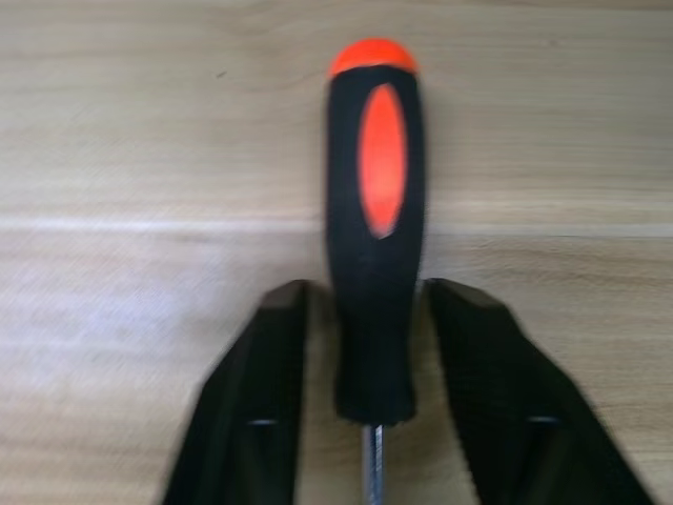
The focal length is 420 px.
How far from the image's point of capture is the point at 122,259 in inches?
4.20

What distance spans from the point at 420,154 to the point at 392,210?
0.56 inches

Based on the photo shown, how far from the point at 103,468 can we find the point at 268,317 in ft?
0.19

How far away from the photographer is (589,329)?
10.5 cm

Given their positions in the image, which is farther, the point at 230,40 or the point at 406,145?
the point at 230,40

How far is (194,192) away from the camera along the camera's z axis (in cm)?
10.8

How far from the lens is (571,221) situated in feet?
0.36

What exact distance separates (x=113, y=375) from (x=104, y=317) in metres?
0.01

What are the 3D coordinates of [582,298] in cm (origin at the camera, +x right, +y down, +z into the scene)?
(6.3, 1.1, 10.6)

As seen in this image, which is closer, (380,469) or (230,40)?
(380,469)

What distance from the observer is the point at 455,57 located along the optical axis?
0.367 ft

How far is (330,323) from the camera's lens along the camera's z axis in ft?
0.35

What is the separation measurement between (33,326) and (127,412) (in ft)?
0.11

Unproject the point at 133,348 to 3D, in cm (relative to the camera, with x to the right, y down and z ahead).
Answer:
(-5.1, 2.4, 10.4)

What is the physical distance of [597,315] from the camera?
0.11m

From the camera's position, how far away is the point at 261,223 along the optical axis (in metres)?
0.11

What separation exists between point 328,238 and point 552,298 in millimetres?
59

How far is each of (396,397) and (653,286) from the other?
0.241ft

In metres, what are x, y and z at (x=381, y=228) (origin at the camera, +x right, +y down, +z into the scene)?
(0.011, -0.006, 0.097)

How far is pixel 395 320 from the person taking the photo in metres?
0.10
